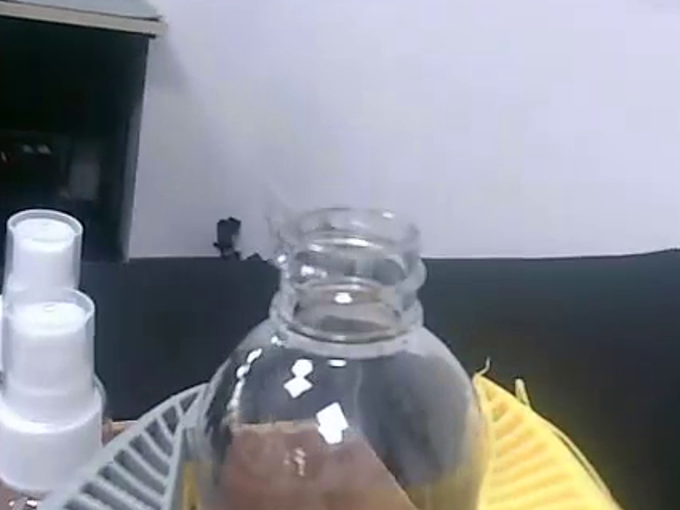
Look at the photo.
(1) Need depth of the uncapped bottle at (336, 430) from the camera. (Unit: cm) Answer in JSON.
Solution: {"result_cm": 9.9}
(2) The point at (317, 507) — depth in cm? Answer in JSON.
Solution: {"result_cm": 9.8}
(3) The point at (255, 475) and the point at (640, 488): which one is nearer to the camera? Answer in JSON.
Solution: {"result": "point at (255, 475)"}
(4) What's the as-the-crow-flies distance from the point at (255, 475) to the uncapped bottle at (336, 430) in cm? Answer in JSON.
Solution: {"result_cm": 1.3}
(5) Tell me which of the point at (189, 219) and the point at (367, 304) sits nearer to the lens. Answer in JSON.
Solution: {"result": "point at (367, 304)"}
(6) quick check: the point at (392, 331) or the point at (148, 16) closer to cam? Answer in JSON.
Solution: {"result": "point at (392, 331)"}
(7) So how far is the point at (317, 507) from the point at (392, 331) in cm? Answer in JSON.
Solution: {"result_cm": 2.6}
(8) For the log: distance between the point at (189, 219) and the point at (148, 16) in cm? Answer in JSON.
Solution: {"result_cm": 59.7}
